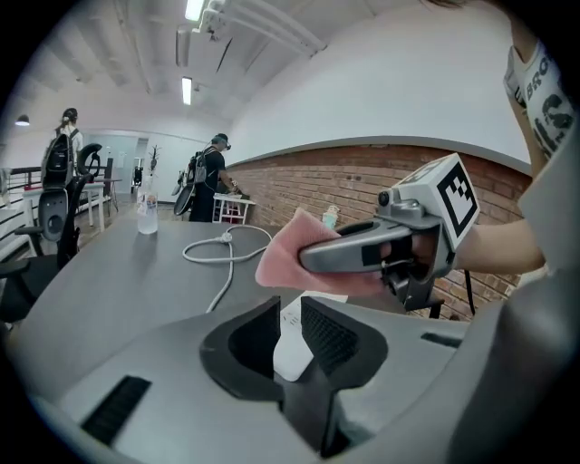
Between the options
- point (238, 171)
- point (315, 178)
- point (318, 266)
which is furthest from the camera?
point (238, 171)

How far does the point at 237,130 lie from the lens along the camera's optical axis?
9.713 ft

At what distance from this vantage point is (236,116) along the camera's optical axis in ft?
11.426

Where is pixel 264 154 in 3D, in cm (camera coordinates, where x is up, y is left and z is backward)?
(101.8, 35.6, -167.9)

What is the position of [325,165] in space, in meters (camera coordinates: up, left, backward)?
(0.537, -0.287, -1.048)

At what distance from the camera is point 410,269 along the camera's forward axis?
4.45 inches

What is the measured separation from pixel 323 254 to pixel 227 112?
5241 millimetres

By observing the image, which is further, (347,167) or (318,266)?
(347,167)

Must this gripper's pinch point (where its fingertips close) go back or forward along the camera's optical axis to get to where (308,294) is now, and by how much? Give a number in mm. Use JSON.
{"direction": "forward", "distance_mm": 169}

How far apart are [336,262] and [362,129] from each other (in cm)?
93.1

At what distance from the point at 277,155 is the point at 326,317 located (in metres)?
1.849

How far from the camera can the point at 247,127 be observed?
7.632 feet

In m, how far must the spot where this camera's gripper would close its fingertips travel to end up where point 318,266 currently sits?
0.030

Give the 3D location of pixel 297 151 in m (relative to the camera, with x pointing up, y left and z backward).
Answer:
(0.825, -0.072, -1.317)

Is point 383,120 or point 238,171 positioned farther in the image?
point 238,171

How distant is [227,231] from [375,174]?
90.4 centimetres

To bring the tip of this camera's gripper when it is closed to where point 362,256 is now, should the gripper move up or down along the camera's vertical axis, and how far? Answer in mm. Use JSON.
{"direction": "up", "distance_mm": 32}

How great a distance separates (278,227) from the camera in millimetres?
890

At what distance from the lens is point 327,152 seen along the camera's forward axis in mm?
1029

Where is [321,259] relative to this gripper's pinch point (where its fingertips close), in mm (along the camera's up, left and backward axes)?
(27, -20, -12)

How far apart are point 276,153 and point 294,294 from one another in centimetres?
163.4

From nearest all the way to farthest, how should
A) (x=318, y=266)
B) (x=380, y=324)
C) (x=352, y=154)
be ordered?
(x=380, y=324) → (x=318, y=266) → (x=352, y=154)

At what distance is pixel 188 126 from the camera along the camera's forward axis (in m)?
3.092

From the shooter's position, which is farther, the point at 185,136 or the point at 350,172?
the point at 185,136

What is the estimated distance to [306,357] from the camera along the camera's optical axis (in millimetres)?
141

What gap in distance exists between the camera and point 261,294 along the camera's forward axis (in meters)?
0.283

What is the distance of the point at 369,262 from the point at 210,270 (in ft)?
1.134
